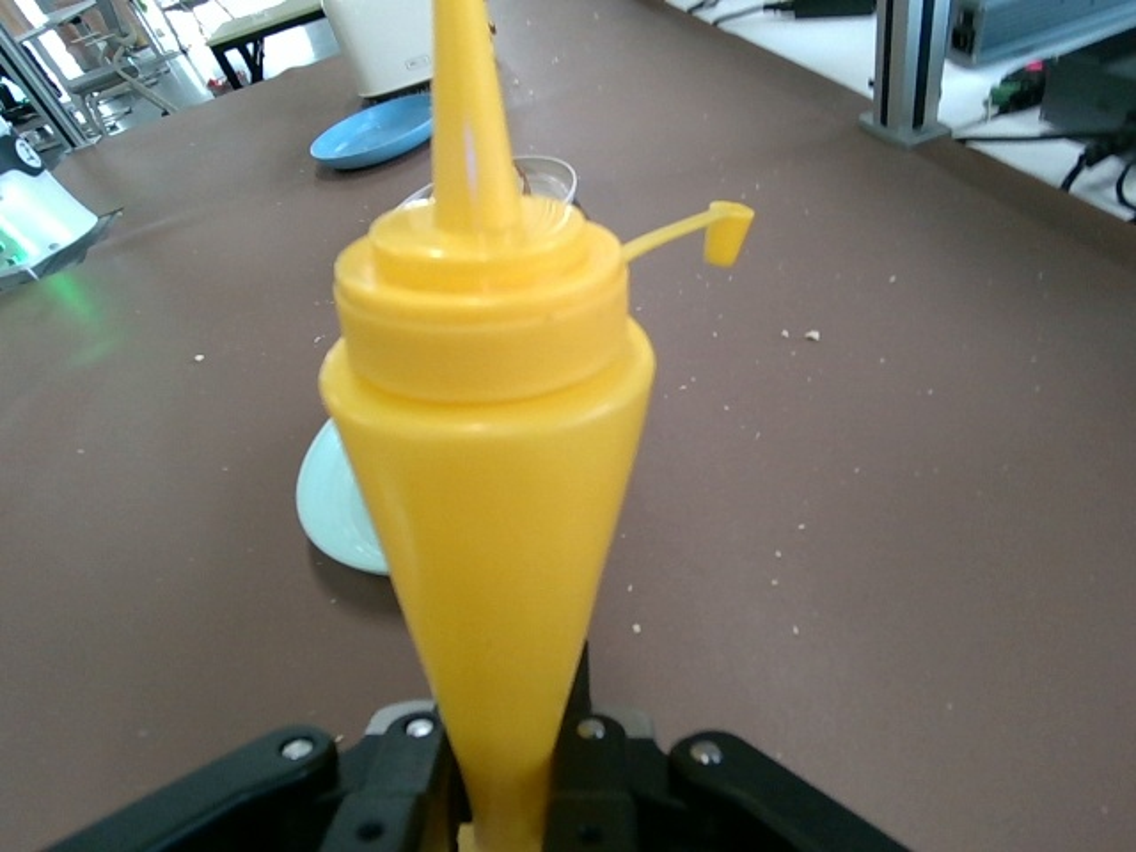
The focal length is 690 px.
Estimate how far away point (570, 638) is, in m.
0.107
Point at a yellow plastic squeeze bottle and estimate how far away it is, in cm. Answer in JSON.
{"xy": [487, 373], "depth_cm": 7.9}
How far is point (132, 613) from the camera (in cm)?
41.1
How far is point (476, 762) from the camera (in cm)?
11.4
